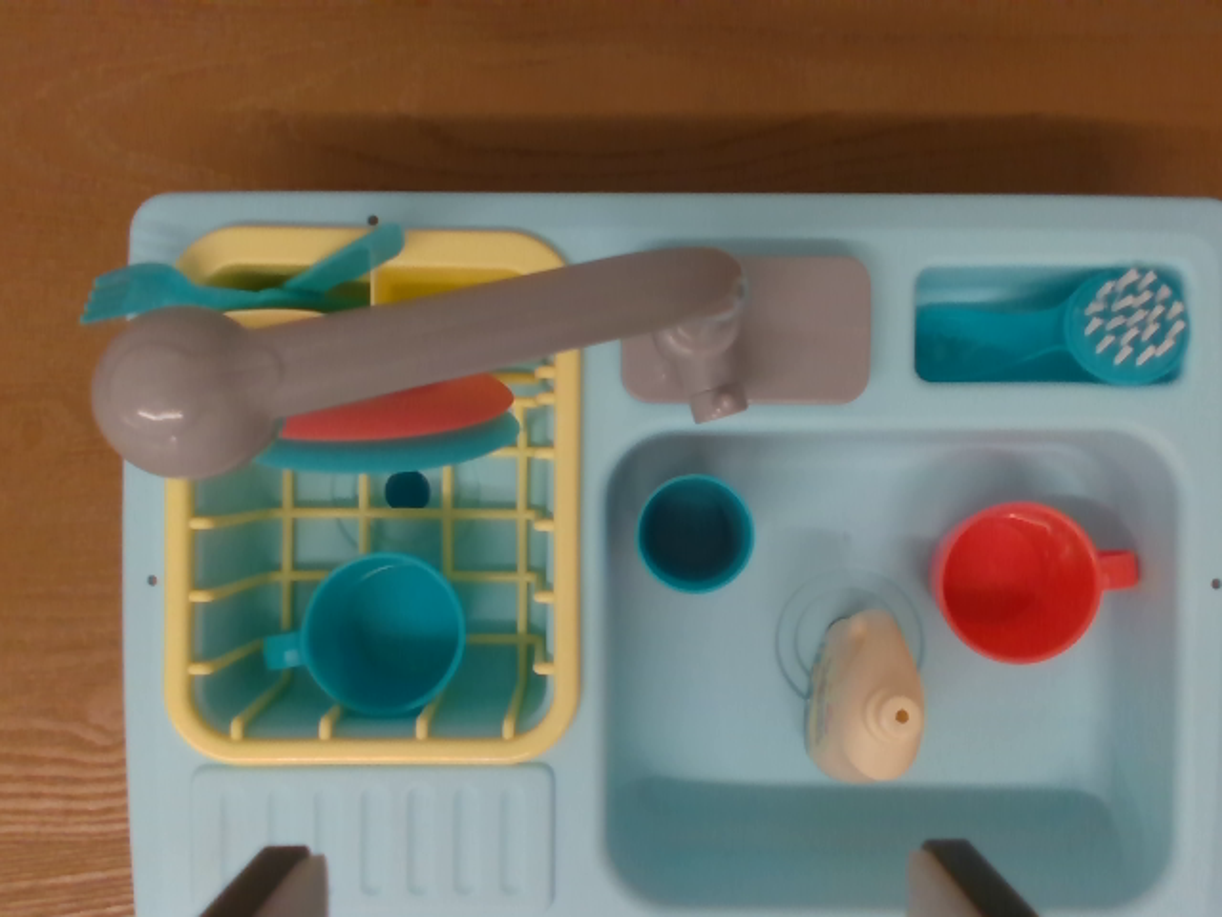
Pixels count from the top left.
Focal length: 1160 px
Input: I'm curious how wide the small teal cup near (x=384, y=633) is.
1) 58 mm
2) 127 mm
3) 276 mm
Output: 1)
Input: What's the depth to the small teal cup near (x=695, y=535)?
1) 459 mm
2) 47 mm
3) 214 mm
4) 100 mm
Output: 1)
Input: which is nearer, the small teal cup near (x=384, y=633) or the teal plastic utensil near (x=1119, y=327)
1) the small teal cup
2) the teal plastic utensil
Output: 2)
